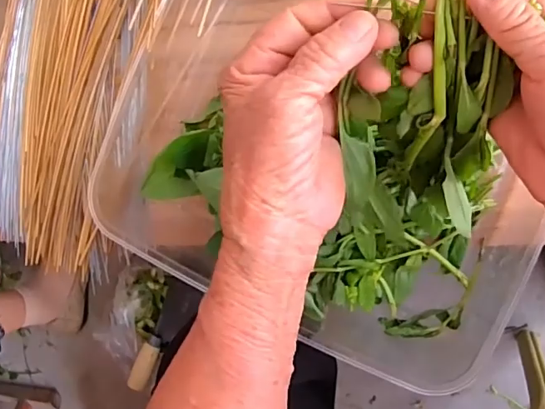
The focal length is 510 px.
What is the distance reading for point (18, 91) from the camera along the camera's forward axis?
0.540m

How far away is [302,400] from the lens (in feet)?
1.179

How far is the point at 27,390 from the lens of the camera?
0.921 metres

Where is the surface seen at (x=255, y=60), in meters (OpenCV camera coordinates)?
(-0.009, -0.067, 0.234)

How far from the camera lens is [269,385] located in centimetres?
25.3

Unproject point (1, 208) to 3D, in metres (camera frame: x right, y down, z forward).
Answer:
(-0.326, 0.006, 0.551)

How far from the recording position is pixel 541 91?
0.185m

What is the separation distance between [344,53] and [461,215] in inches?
5.08

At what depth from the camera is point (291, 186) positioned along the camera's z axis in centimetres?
22.6

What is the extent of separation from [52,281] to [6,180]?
1.006 ft

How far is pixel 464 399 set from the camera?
0.690 m

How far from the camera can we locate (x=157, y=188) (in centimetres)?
42.7

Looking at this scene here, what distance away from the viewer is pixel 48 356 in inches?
36.43

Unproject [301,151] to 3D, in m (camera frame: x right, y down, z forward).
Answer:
(0.012, -0.023, 0.221)
